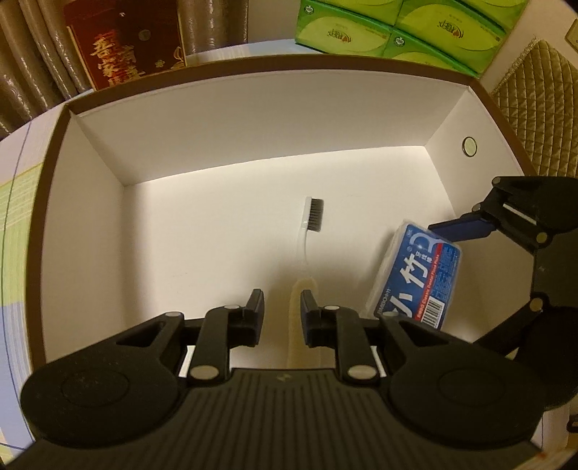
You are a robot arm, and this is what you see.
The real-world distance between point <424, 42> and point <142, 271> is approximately 41 cm.
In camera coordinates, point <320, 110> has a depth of 20 cm.
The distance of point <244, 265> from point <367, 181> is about 14 cm.
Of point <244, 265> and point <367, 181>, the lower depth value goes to point <244, 265>.
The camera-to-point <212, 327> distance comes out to 8 cm.
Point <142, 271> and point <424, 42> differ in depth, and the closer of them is point <142, 271>.
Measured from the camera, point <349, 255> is 23 cm away.
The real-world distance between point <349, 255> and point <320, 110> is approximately 12 cm.
